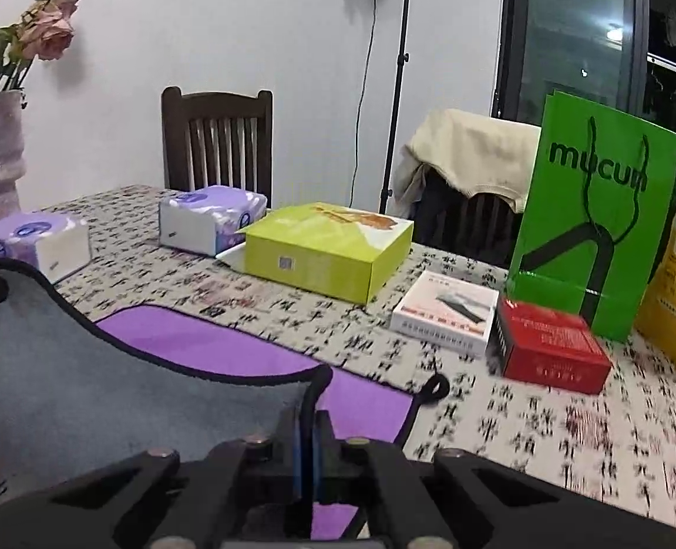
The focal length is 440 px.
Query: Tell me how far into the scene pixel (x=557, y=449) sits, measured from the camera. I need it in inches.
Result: Approx. 11.3 inches
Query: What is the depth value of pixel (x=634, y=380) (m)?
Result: Approx. 0.389 metres
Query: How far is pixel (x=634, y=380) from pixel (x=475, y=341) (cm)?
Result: Approx. 20.2 centimetres
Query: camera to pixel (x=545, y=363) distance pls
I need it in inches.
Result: Approx. 14.3 inches
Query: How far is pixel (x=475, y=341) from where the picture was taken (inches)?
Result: Approx. 15.7 inches
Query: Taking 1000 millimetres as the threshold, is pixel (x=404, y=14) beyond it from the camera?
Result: Yes
